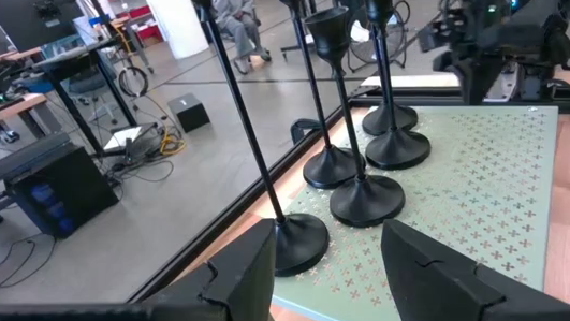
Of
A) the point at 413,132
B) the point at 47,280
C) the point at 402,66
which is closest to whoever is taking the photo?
the point at 413,132

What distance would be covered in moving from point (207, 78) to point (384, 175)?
4577mm

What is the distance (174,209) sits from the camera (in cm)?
241.6

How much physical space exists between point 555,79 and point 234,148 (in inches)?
98.86

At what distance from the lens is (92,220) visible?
259.8 cm

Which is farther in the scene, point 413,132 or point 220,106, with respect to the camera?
point 220,106

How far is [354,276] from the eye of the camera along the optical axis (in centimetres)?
24.9

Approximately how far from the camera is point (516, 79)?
591mm

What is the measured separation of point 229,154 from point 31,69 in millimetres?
1567

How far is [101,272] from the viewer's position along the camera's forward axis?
6.758ft

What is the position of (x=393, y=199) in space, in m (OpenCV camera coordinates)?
(0.094, 0.034, 0.297)

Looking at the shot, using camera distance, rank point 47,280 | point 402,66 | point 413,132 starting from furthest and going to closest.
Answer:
point 402,66 → point 47,280 → point 413,132

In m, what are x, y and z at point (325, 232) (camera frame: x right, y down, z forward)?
(0.034, 0.061, 0.289)

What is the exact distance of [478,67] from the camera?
0.47 m

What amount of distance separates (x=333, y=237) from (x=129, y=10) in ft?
18.16

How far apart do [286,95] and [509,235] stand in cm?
340.9

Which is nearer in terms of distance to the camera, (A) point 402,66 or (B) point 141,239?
(B) point 141,239

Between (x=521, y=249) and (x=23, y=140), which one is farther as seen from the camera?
(x=23, y=140)

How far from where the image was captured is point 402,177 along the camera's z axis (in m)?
0.33

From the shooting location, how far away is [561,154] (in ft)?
1.60

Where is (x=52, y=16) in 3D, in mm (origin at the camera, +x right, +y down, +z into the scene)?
(-1785, -1102, 2750)

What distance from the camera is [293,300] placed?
0.25 meters

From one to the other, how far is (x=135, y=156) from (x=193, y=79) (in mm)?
1824
